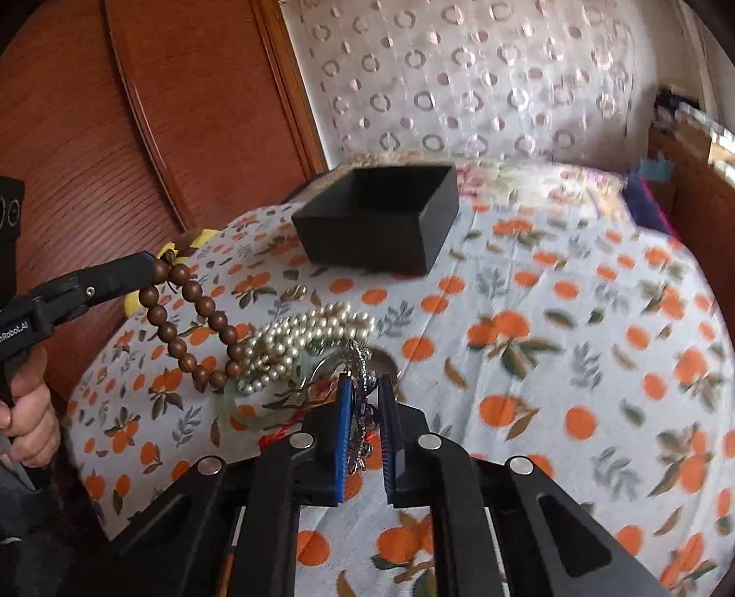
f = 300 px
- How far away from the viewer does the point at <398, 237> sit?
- 0.225 meters
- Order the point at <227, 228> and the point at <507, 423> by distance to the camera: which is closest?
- The point at <507, 423>
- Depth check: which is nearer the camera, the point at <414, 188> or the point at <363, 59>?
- The point at <414, 188>
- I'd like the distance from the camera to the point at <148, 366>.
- 0.244 meters
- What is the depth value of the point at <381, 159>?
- 1.338 meters
